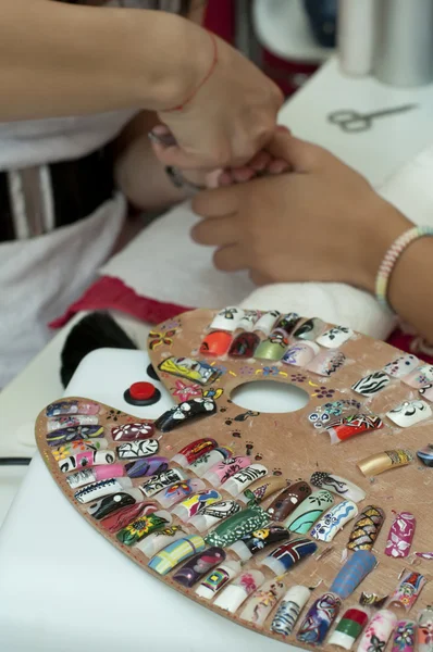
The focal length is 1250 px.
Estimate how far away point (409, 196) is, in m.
0.883
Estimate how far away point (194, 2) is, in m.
0.995
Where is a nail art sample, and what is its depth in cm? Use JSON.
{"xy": [237, 526], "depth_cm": 61.2}
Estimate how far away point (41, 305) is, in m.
0.957
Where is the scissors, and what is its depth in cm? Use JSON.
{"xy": [362, 118], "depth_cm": 108.7}
